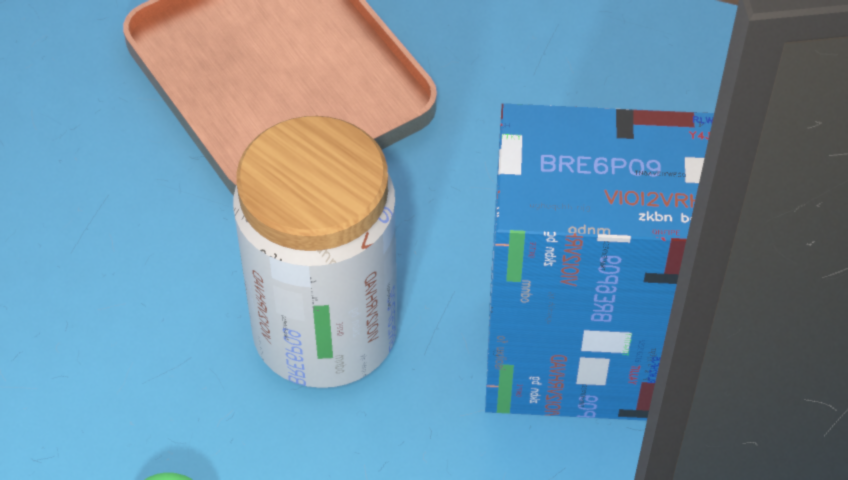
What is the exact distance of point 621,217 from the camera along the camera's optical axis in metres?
0.705

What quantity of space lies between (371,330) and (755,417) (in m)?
0.321

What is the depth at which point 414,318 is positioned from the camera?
2.805 ft

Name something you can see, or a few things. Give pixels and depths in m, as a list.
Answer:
- jar (318, 250): 0.736 m
- tray (276, 70): 0.944 m

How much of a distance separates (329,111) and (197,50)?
0.086 meters

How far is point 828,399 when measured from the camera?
50.1 cm

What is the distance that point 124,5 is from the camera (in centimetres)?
97.6

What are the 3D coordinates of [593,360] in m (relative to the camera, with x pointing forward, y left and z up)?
(0.779, -0.077, -0.055)

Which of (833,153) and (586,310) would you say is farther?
(586,310)

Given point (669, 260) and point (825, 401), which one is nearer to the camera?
point (825, 401)

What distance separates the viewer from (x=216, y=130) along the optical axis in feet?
3.018

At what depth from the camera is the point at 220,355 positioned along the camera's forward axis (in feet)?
2.763

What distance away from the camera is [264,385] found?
2.731 ft

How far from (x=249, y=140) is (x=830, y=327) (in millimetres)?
498

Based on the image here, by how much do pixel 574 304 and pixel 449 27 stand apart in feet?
0.896

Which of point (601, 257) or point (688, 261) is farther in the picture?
point (601, 257)

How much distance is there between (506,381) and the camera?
798 millimetres

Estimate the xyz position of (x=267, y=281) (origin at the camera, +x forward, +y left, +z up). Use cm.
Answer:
(76.3, 6.9, -1.8)
